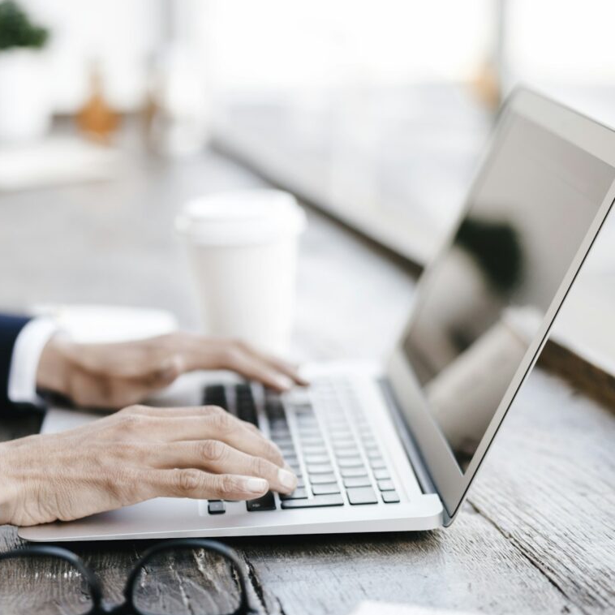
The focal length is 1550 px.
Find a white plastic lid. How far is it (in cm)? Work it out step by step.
Pixel: (240, 217)
Opposite edges: (175, 222), (303, 214)
Size in pixels = sqrt((303 - 175)^2 + (222 - 214)^2) = 128 px
Actual size ≈ 9.0 cm
Depth = focal length * actual size / size in pixels = 1550 * 9.0 / 128 = 109.0 cm
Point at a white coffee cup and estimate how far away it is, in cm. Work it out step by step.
Pixel: (245, 263)
Opposite edges: (234, 193), (260, 348)
Size in pixels = sqrt((260 - 234)^2 + (348 - 193)^2) = 157 px
Actual size ≈ 11.2 cm
Depth = focal length * actual size / size in pixels = 1550 * 11.2 / 157 = 110.6 cm
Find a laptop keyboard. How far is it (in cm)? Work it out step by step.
Pixel: (311, 446)
Opposite edges: (207, 386), (400, 497)
Size in pixels = sqrt((400 - 207)^2 + (497 - 386)^2) = 223 px
Actual size ≈ 13.3 cm
Depth = focal length * actual size / size in pixels = 1550 * 13.3 / 223 = 92.4 cm
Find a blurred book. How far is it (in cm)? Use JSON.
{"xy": [30, 165], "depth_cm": 206.8}
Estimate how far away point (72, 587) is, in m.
0.81
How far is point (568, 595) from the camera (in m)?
0.79
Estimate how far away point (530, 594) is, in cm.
79.5
